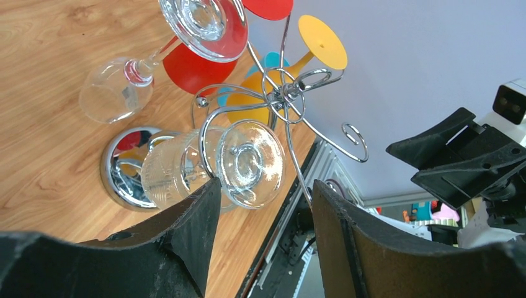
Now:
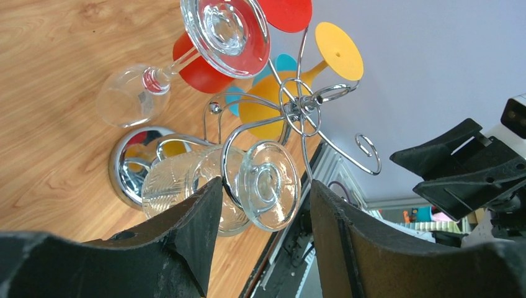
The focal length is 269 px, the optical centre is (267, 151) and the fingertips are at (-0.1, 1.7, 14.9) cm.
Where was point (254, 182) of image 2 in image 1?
[233, 162]
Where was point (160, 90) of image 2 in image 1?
[143, 82]
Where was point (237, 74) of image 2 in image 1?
[217, 57]
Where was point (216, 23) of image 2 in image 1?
[194, 9]
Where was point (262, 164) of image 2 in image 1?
[242, 144]
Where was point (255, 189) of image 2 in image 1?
[235, 169]
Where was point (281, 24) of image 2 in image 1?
[262, 11]
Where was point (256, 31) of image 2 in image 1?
[234, 15]
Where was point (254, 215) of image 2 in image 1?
[233, 193]
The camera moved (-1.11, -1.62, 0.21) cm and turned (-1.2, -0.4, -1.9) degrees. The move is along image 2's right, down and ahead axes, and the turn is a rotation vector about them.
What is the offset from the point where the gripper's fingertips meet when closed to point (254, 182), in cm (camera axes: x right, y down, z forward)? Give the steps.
Same point in image 1: (233, 162)
Lens distortion: small
With the camera's turn undone = (233, 162) rotated by (1.2, 0.4, 1.9) degrees = (235, 155)
Shift in y = 155 - 182 = -27 px
Pixels from centre = 155 - 151 = 4 px
Depth = (focal length · move down - pixels from centre · move ahead) / shift = (269 · (-1.62) - 4 · 0.21) / (-27) = (-435.78 - 0.84) / (-27) = -436.62 / (-27) = 16.2 cm
Right of the camera = (x - centre x) · depth / focal length = (254 - 267) · 16.2 / 269 = -0.8 cm
Down from the camera = (y - centre y) · depth / focal length = (182 - 151) · 16.2 / 269 = 1.9 cm
Offset = (right, down, depth) - fingertips = (-0.8, 1.9, 16.2) - (-0.1, 1.7, 14.9) = (-0.7, 0.2, 1.3) cm
Between the fingers? maybe
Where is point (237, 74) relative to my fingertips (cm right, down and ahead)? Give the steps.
Same point in image 1: (217, 57)
Lens distortion: small
With the camera's turn undone = (217, 57) rotated by (1.2, 0.4, 1.9) degrees = (222, 49)
Shift in y = 49 - 74 = -25 px
Pixels from centre = 49 - 151 = -102 px
Depth = (focal length · move down - pixels from centre · move ahead) / shift = (269 · (-1.62) - (-102) · 0.21) / (-25) = (-435.78 - (-21.42)) / (-25) = -414.36 / (-25) = 16.6 cm
Right of the camera = (x - centre x) · depth / focal length = (237 - 267) · 16.6 / 269 = -1.9 cm
Down from the camera = (y - centre y) · depth / focal length = (74 - 151) · 16.6 / 269 = -4.8 cm
Offset = (right, down, depth) - fingertips = (-1.9, -4.8, 16.6) - (-0.1, 1.7, 14.9) = (-1.8, -6.5, 1.7) cm
Between the fingers? no
